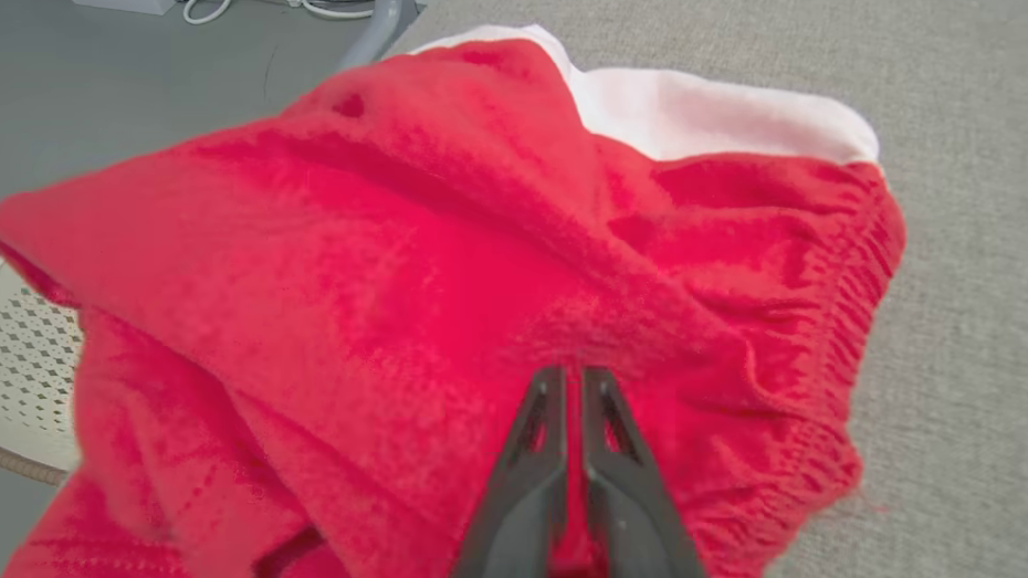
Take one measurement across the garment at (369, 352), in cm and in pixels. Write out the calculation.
Physical size ≈ 15.8 cm
Edge pixels: (76, 379), (877, 306)
Size in the image = √((877 - 76)² + (379 - 306)²) = 804 px
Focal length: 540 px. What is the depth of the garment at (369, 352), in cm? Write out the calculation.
Distance from the camera = focal length × physical size / size in the image = 540 × 15.8 / 804 = 10.6 cm
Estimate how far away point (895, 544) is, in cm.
11.1
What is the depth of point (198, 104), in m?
0.726
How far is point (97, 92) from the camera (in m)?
0.746
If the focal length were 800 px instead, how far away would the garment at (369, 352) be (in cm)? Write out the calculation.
Distance from the camera = focal length × physical size / size in the image = 800 × 15.8 / 804 = 15.7 cm
